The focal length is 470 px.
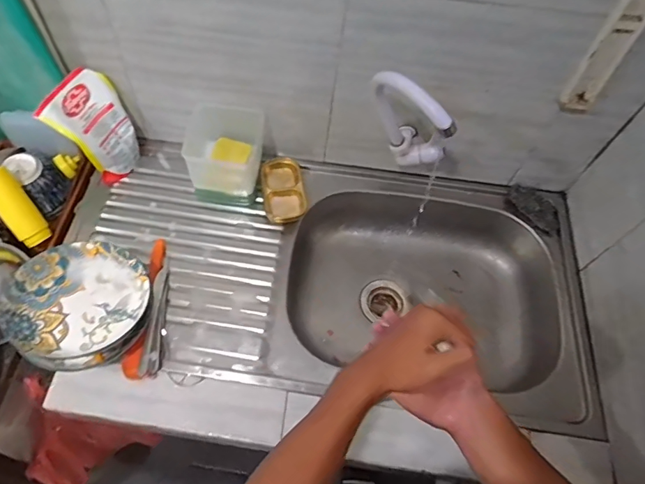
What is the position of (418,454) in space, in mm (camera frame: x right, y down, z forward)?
(149, 333, 752)

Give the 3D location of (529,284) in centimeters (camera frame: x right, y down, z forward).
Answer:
(44.0, 9.0, 104.5)

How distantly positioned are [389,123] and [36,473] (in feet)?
3.280

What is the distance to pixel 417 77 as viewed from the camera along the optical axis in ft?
2.759

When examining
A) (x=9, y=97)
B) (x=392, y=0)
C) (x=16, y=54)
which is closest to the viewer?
(x=392, y=0)

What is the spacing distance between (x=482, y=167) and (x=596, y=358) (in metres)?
0.413

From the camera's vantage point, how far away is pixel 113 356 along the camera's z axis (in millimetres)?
749

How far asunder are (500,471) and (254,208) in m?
0.638

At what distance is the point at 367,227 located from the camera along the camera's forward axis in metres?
1.104

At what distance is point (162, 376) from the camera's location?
775mm

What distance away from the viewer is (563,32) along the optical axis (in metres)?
0.731

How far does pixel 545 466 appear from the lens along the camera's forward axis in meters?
0.523

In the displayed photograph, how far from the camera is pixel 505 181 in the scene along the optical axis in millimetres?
1039

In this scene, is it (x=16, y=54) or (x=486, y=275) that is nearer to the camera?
(x=16, y=54)

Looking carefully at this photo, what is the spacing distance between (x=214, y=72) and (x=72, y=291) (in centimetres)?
46.2

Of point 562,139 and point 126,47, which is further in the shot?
point 562,139

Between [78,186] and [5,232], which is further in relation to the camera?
[78,186]

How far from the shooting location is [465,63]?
81.3 cm

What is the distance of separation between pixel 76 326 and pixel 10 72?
1.652ft

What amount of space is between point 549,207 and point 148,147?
0.862 metres

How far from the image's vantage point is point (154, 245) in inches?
35.23

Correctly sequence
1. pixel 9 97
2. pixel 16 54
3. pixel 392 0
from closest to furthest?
pixel 392 0 < pixel 16 54 < pixel 9 97

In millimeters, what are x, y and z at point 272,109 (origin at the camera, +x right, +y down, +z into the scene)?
(-98, -255, 905)
